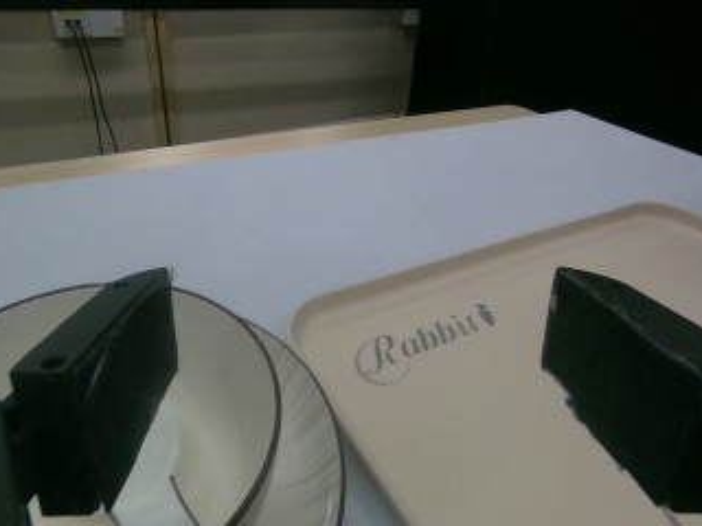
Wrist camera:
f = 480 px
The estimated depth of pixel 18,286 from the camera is 0.274 m.
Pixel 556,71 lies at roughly 1.288 m from the camera.
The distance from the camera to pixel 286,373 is 0.210 m.
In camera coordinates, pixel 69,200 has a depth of 0.359 m.
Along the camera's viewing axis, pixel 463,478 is 0.206 m out.
